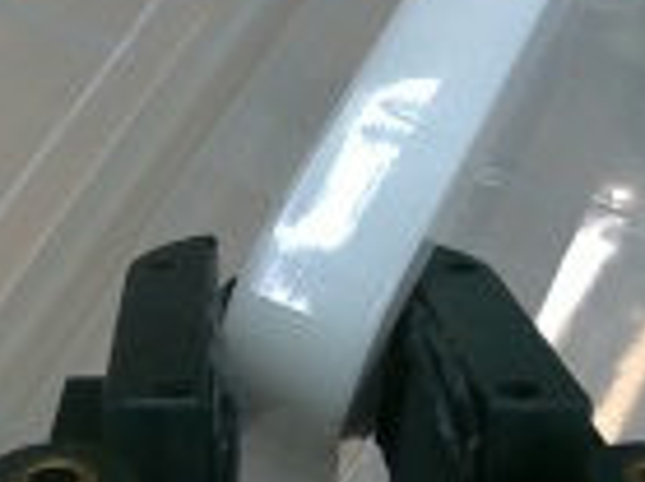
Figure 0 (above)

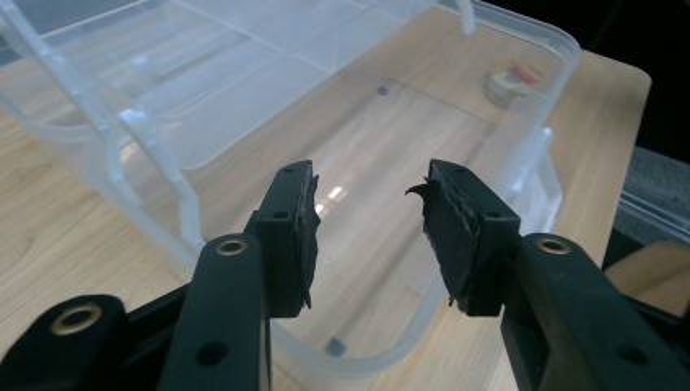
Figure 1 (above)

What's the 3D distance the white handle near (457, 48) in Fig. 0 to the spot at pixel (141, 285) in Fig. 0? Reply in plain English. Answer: It's about 0.043 m.
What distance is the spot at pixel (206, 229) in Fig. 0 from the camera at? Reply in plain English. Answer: Looks like 0.360 m.
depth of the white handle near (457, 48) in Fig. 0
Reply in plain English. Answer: I'd estimate 0.114 m.
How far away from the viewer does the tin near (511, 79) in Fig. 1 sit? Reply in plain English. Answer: That's 0.385 m.
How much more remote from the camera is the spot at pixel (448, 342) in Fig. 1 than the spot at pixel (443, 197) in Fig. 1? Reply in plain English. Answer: That's about 0.130 m.
